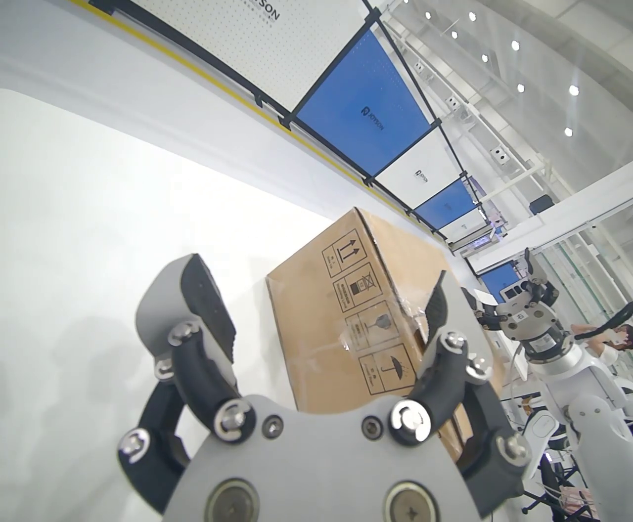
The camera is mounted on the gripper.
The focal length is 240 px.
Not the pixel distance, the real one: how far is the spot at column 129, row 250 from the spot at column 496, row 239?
8.21 m
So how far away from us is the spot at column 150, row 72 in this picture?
1.30 m
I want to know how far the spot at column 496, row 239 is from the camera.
6.60 m
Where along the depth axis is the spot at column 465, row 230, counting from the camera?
5.91 m
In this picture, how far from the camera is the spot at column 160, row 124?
1.18 m
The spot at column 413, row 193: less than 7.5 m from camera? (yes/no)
yes
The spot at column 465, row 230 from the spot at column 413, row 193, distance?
2.90 m
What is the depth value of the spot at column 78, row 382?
0.15 m
